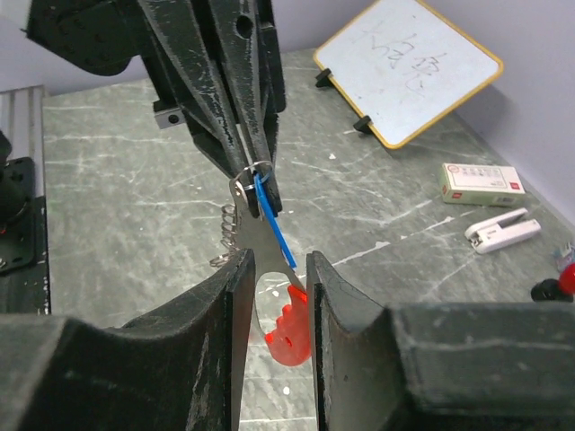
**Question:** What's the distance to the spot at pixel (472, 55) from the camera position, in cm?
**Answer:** Its depth is about 55.8 cm.

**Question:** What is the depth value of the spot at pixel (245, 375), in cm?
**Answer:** Its depth is about 38.4 cm.

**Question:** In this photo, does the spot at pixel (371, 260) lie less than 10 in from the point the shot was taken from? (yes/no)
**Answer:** no

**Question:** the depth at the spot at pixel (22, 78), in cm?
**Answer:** Depth: 62.9 cm.

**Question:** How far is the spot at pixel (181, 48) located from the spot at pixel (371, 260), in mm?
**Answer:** My estimate is 386 mm.

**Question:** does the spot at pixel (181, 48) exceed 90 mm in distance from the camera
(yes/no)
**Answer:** yes

